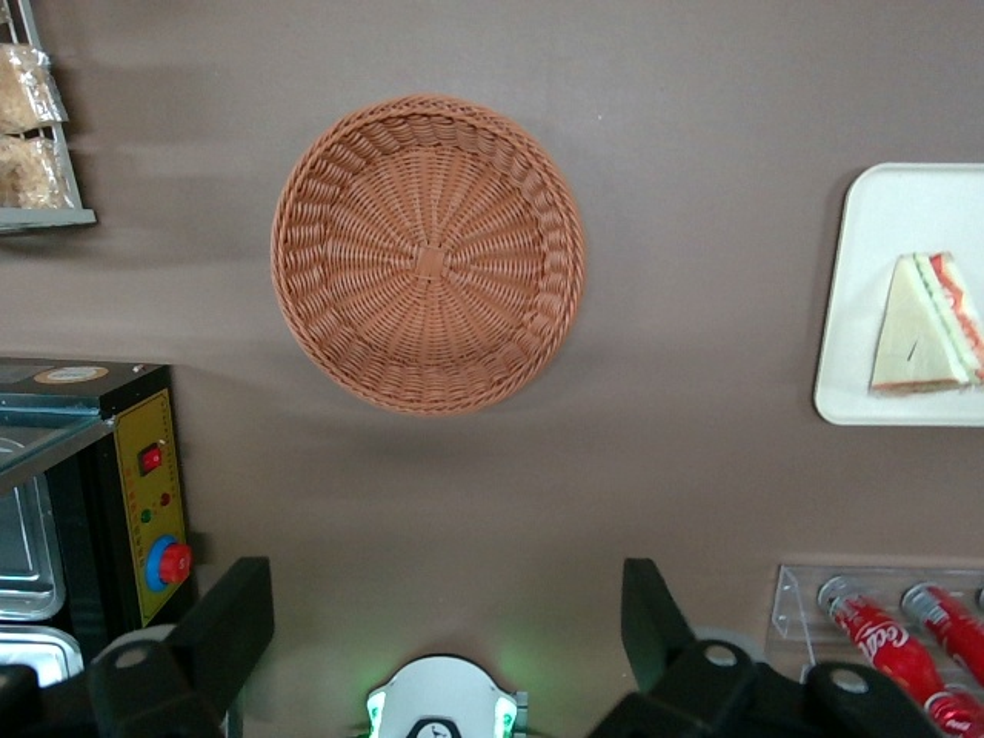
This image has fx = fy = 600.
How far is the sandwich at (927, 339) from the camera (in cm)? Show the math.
Real size ≈ 13.8 cm
Edges: (927, 254), (927, 391)
Size in the image = 391 − 254 = 137 px
Distance from the camera = focal length × real size ÷ size in the image = 600 × 13.8 ÷ 137 = 60.4 cm
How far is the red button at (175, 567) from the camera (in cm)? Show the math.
Real size ≈ 4.3 cm
Edges: (175, 543), (175, 583)
Size in the image = 583 − 543 = 40 px
Distance from the camera = focal length × real size ÷ size in the image = 600 × 4.3 ÷ 40 = 64.5 cm
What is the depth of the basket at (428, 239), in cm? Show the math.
Real size ≈ 29.1 cm
Edges: (428, 96), (428, 414)
Size in the image = 414 − 96 = 318 px
Distance from the camera = focal length × real size ÷ size in the image = 600 × 29.1 ÷ 318 = 54.9 cm
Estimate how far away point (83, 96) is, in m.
0.57
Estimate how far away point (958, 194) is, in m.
0.58
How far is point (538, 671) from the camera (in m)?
0.74
